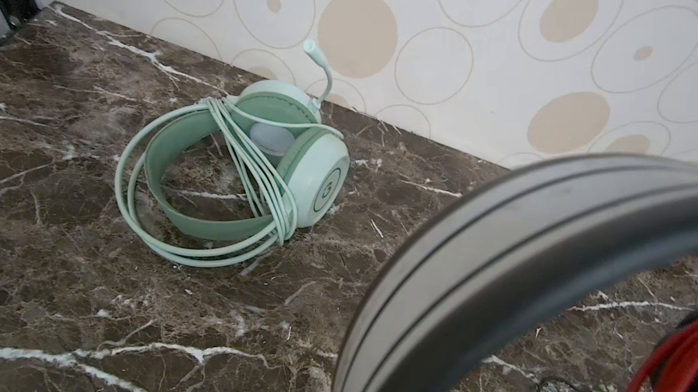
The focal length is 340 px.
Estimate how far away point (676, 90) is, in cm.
44.6
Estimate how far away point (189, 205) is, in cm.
36.8
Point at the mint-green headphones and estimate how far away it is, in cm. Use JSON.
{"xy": [289, 153], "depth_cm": 32.3}
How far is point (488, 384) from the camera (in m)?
0.38
